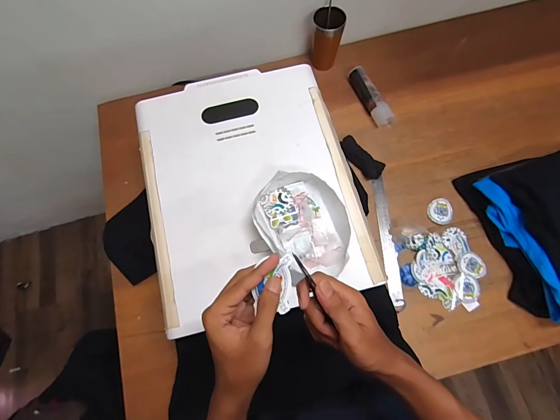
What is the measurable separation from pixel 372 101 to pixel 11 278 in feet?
5.961

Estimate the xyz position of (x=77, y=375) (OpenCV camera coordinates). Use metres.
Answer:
(-0.596, 0.485, 0.915)

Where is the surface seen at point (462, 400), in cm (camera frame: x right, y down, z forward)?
(75.6, 79.2, 136.9)

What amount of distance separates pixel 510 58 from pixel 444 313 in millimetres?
712

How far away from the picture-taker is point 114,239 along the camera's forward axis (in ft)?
2.505

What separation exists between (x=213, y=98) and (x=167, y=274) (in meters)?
0.387

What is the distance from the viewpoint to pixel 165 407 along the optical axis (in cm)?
63.1

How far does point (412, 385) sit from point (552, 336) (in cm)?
57.3

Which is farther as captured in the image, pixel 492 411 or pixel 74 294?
pixel 74 294

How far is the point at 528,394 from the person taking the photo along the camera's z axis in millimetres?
1374

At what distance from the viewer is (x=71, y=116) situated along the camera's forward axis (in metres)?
1.602

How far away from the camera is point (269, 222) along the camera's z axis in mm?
589

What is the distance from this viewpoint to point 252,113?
68.5 centimetres

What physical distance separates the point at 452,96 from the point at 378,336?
77.0 centimetres

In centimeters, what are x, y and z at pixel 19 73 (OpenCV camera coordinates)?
(-119.4, -62.6, 141.5)

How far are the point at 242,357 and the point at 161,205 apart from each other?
0.394 metres

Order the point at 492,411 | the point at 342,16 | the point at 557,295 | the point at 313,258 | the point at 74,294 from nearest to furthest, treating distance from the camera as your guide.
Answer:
the point at 313,258
the point at 557,295
the point at 342,16
the point at 492,411
the point at 74,294

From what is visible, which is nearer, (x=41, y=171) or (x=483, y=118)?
(x=483, y=118)

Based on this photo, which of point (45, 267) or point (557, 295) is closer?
point (557, 295)

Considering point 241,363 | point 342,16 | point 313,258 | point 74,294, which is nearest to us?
point 241,363

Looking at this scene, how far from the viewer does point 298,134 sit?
66.9 cm

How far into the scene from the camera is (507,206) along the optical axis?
72.4 centimetres

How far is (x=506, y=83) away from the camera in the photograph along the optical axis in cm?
88.0
